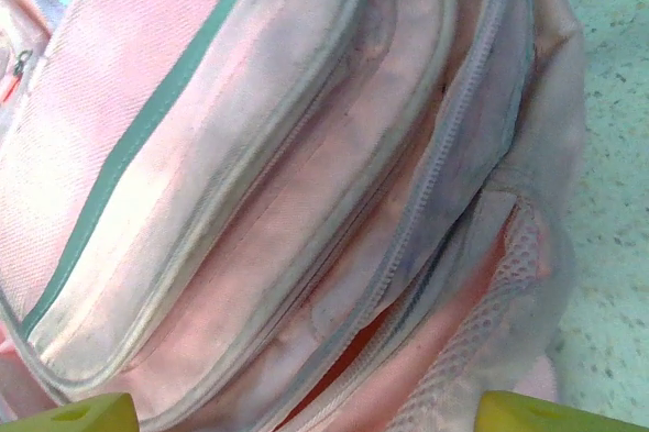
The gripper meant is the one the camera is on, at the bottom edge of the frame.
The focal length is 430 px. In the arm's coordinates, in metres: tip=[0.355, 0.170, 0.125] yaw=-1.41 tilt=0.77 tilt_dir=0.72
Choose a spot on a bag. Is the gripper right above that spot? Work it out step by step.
Bag: pixel (259, 211)
Where the gripper would land: (378, 386)
Error right in the image: about -0.035 m
Error up in the image: about 0.058 m
Image right, in the arm's axes = (cos(yaw), sin(yaw)) = (cos(-1.41), sin(-1.41)) = (0.160, -0.987)
Image up, in the arm's axes = (-sin(yaw), cos(yaw)) = (0.987, 0.160)
Move = error right * image right + error up * image up = -0.035 * (0.160, -0.987) + 0.058 * (0.987, 0.160) = (0.052, 0.044) m
Goal = tip + move = (0.355, 0.170) + (0.052, 0.044) = (0.407, 0.214) m
Distance to move = sqrt(0.052^2 + 0.044^2) = 0.068 m
Lined up (within 0.02 m)? 0.068 >= 0.02, so no
